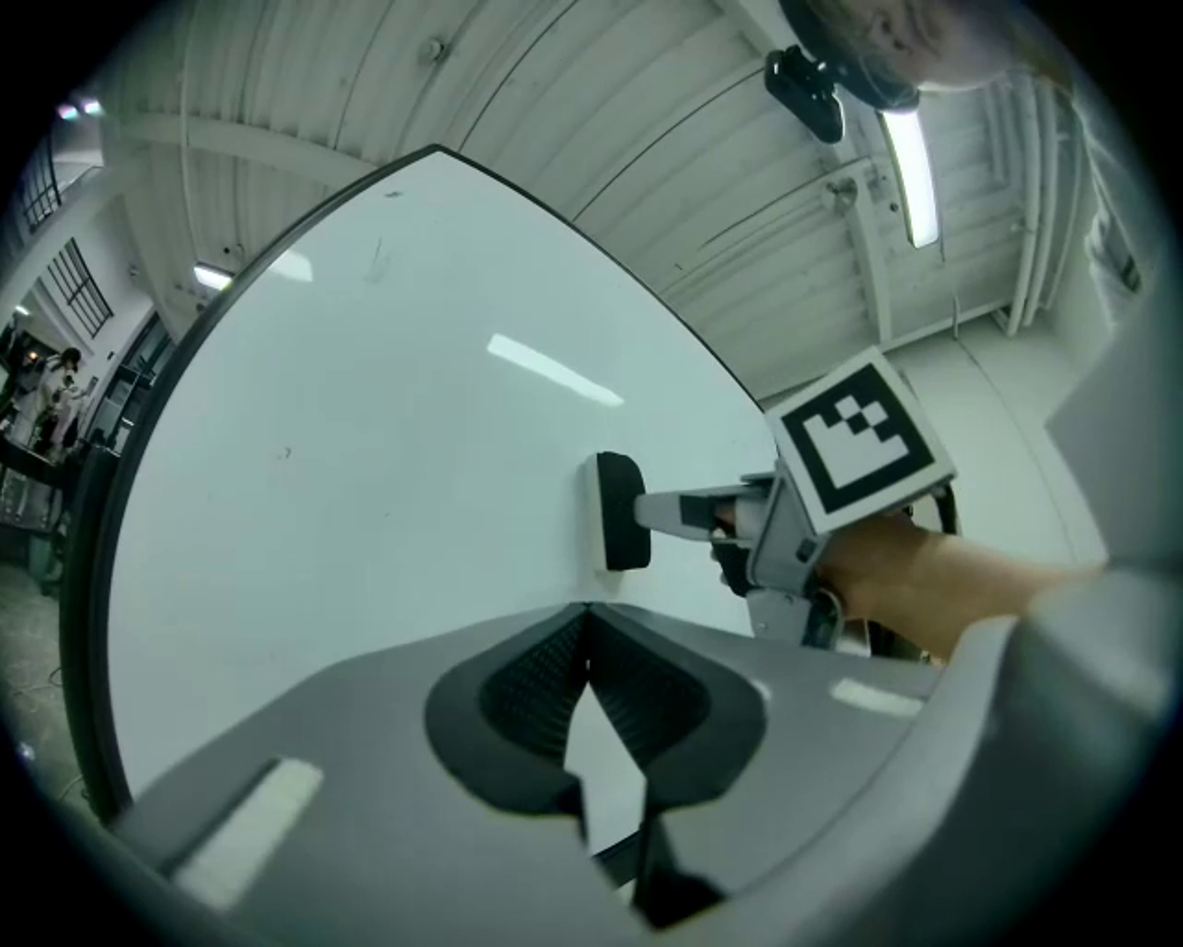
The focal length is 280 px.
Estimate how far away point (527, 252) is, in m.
0.29
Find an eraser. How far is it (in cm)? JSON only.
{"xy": [620, 511], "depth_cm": 24.1}
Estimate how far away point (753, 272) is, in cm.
117.6
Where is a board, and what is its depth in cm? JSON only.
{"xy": [372, 461], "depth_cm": 14.8}
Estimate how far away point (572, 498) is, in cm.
24.2
